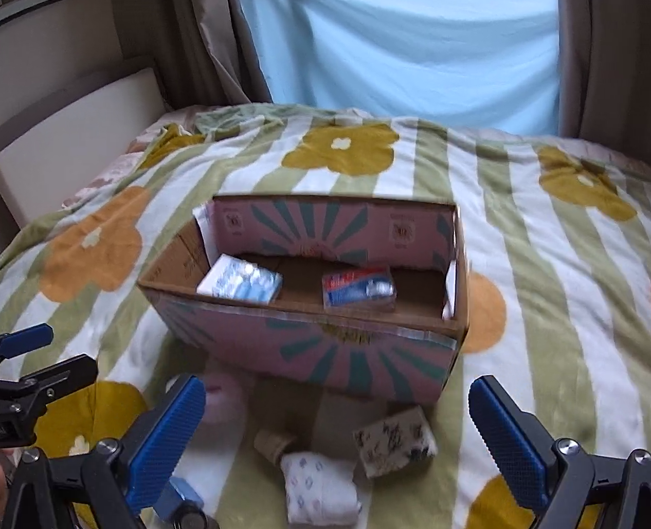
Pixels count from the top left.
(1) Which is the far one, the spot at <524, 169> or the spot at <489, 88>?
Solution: the spot at <489, 88>
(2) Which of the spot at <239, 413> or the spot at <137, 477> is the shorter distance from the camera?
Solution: the spot at <137, 477>
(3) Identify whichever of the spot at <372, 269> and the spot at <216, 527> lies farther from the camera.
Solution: the spot at <372, 269>
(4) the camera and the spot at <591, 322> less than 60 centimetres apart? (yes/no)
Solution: yes
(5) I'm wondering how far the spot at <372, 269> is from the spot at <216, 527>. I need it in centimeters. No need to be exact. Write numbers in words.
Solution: thirty-two centimetres
